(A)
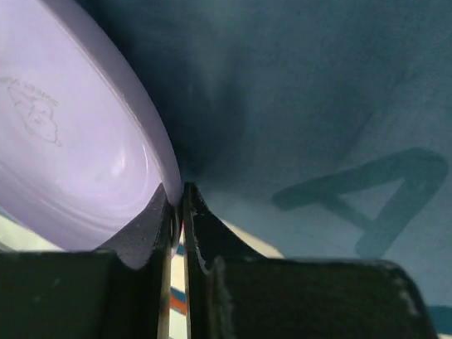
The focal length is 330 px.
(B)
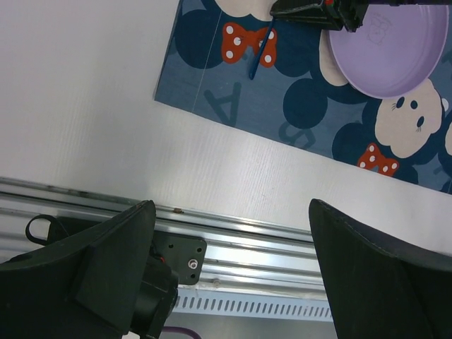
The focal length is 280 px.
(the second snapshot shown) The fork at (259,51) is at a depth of 37 centimeters.
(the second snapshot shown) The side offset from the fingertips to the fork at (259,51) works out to 4 centimeters right.
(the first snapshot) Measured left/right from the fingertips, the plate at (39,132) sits 8 centimeters left.
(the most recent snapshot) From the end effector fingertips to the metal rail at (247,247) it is 28 centimeters.
